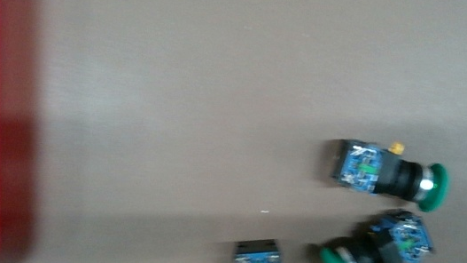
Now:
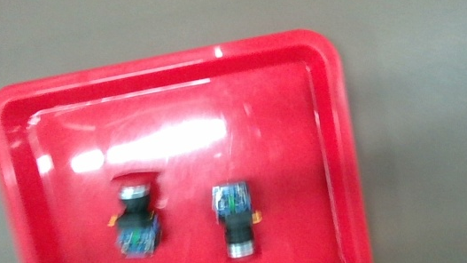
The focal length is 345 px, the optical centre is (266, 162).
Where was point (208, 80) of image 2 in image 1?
out of view
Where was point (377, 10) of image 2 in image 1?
out of view
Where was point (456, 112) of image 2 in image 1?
[183, 81]
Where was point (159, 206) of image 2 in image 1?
out of view
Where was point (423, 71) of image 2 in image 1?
[148, 13]
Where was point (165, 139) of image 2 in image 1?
out of view
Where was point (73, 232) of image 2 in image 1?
out of view
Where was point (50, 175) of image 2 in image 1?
out of view
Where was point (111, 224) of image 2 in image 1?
out of view
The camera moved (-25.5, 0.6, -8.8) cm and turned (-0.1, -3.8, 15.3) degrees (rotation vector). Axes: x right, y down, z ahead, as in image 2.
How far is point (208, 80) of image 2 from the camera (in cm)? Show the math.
Same point in image 1: out of view, so can't triangulate
Depth ≈ 34.1 cm
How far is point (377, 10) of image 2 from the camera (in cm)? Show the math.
Same point in image 1: out of view, so can't triangulate
Depth ≈ 33.8 cm
